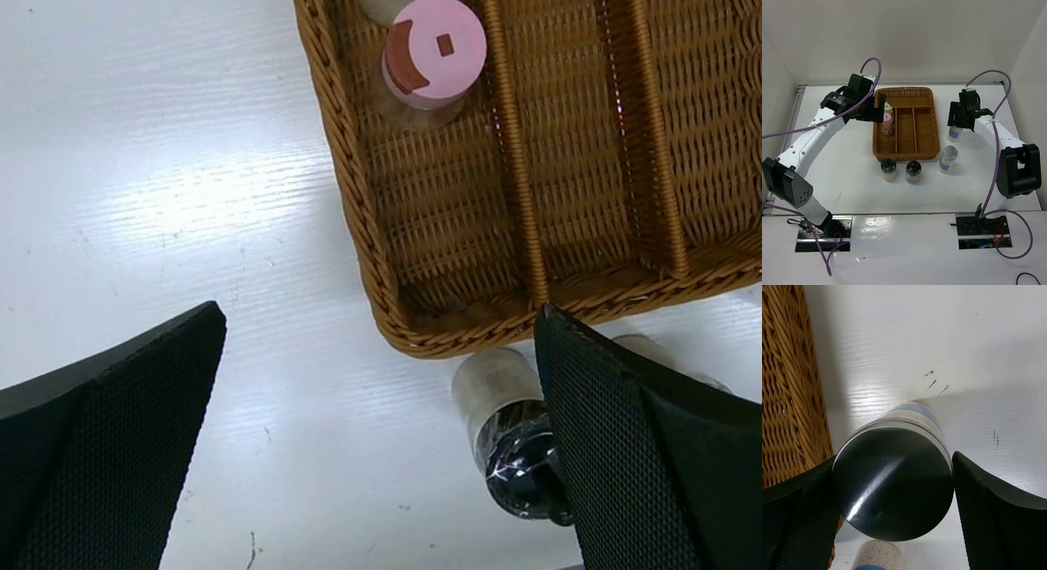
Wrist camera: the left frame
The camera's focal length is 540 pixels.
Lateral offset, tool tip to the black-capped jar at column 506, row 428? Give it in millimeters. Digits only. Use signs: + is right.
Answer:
65
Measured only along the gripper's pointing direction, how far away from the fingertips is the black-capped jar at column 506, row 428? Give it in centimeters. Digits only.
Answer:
2.7
